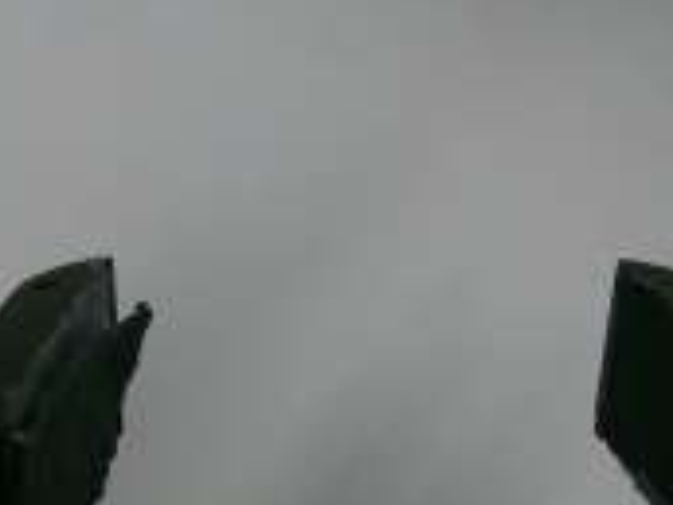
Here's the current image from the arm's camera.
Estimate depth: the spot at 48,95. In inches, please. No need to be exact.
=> around 9 in
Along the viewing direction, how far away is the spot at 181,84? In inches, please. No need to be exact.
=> around 10 in
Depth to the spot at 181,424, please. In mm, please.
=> around 186 mm
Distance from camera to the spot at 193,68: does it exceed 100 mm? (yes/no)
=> yes
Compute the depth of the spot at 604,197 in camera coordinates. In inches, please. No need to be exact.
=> around 9 in
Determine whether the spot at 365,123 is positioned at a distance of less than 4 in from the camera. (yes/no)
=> no
